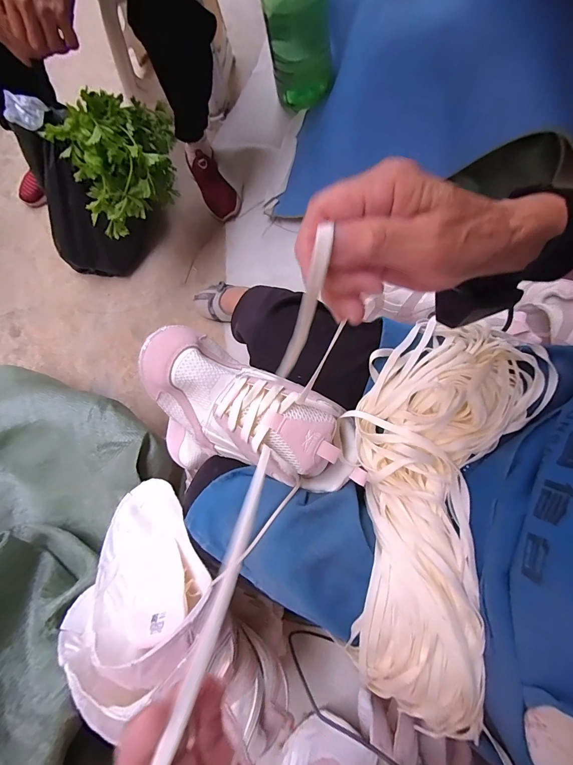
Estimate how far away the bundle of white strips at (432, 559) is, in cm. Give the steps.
Edges: (480, 326), (397, 706)
True size: about 35.7 cm
Apparent size = sqrt((480 - 397)^2 + (706 - 326)^2) = 389 px
Focal length: about 350 px
Depth = focal length * true size / apparent size = 350 * 35.7 / 389 = 32.1 cm
